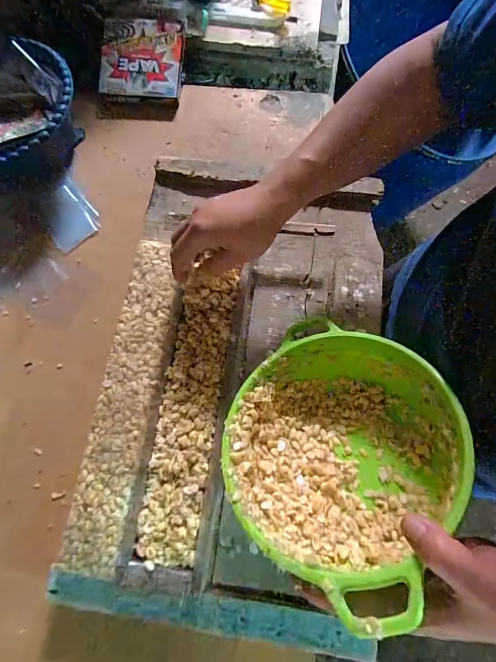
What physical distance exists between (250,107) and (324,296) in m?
0.373

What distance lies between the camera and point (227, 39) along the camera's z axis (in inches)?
23.69

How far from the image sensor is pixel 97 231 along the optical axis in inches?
22.21

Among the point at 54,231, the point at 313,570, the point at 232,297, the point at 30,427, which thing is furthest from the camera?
the point at 54,231

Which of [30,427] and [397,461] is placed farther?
[30,427]

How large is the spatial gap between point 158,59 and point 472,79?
528 millimetres

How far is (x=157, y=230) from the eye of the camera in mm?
514

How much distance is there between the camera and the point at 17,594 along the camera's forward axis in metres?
0.469

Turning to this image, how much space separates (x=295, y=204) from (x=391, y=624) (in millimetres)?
335

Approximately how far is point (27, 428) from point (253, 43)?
716 millimetres

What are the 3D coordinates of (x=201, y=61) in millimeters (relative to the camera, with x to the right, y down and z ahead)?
(-85, -489, 605)

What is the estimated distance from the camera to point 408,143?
0.334 meters

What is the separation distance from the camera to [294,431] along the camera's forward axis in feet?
1.426

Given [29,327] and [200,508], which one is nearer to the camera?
[200,508]

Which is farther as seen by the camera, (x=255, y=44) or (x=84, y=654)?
(x=255, y=44)

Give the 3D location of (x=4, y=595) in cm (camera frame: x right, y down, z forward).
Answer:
(-27.9, 29.6, 47.5)

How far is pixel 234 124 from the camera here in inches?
23.36

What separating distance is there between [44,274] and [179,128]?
1.059ft

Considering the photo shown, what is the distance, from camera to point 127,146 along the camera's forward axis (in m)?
0.594

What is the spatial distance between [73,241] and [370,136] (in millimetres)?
454

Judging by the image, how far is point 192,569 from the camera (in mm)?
408

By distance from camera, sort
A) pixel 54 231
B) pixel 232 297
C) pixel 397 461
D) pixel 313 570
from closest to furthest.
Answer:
pixel 313 570
pixel 397 461
pixel 232 297
pixel 54 231

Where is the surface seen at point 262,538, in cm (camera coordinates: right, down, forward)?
(1.2, 15.8, 31.2)
